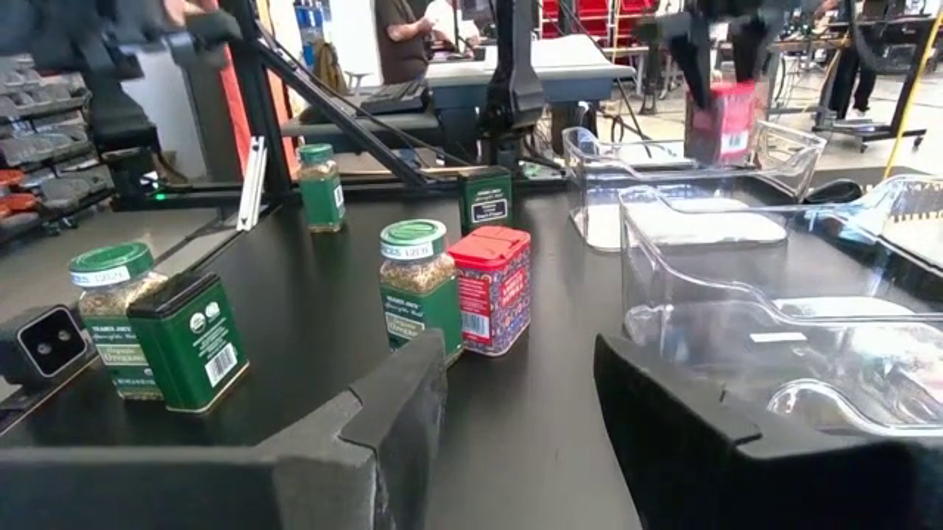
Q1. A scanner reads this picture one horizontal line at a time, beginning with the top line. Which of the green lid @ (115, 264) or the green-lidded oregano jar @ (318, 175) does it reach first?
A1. The green-lidded oregano jar

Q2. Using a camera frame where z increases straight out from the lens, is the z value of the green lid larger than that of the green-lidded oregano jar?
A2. No

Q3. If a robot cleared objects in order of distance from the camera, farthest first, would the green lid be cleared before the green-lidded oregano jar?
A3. No

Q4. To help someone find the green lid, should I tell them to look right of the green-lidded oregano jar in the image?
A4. No

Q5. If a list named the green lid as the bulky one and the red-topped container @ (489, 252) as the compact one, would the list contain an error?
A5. Yes

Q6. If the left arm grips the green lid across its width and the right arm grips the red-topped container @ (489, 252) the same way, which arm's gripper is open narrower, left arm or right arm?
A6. Left arm

